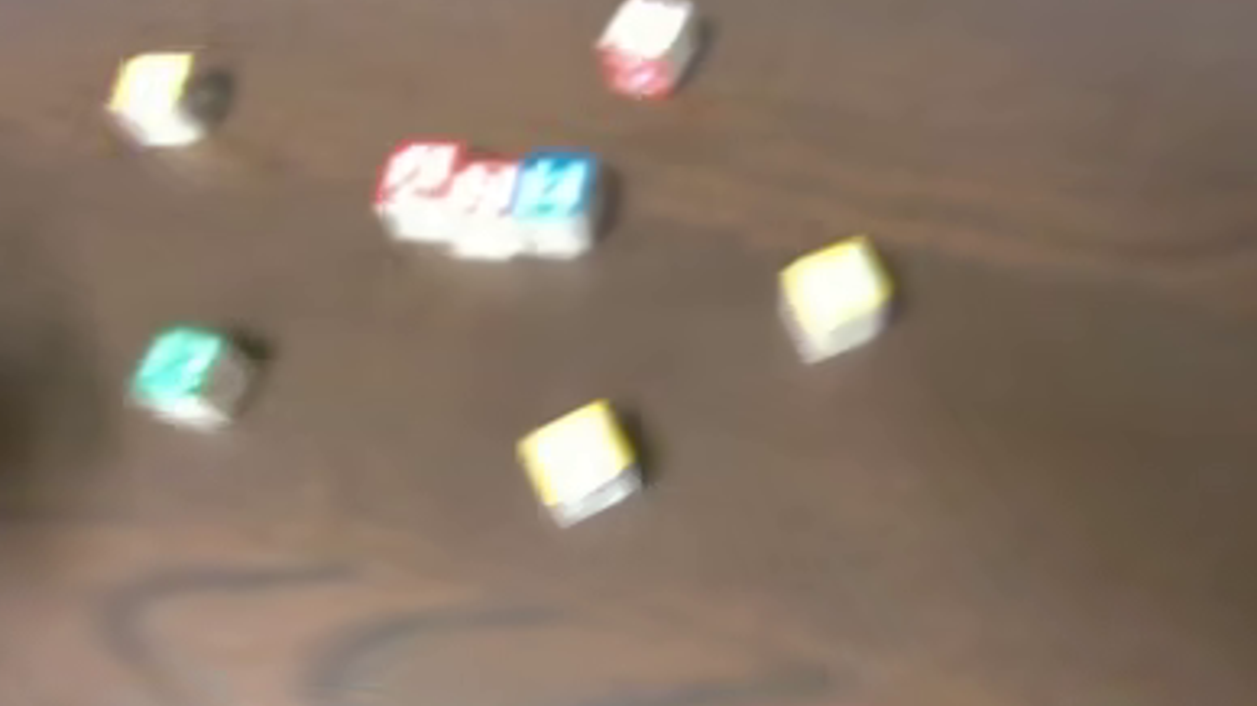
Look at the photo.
**If the cube located at <830, 283> slides left in the image, does the sideways gap between it and the block located at <581, 461> get smaller?**
yes

**A person stands across from the camera looking straight at it. To that person, is the block located at <581, 461> on the right or left side of the cube located at <830, 283>?**
right

